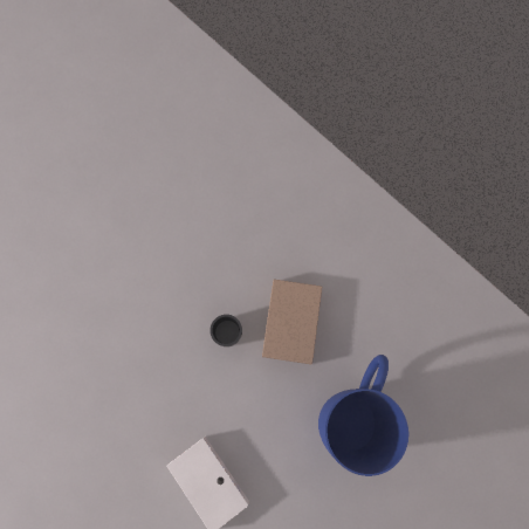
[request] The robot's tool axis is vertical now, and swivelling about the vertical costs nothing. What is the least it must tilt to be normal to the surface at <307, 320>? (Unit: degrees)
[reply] 0°
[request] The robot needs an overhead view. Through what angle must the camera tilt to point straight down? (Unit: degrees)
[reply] 14°
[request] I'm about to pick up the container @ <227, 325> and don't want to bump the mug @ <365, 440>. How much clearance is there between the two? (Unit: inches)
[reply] 5 inches
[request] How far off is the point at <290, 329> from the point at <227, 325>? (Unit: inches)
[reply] 3 inches
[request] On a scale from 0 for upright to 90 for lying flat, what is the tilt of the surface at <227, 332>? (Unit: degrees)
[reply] 90°
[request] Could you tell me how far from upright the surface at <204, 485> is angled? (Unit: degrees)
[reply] 90°
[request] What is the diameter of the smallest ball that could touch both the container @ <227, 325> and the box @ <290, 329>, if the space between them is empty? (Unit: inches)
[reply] 1 inch
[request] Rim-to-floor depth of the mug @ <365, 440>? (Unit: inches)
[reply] 4 inches
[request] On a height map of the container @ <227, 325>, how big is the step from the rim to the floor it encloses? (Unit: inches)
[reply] 1 inch
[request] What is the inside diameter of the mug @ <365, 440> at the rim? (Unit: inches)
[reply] 3 inches
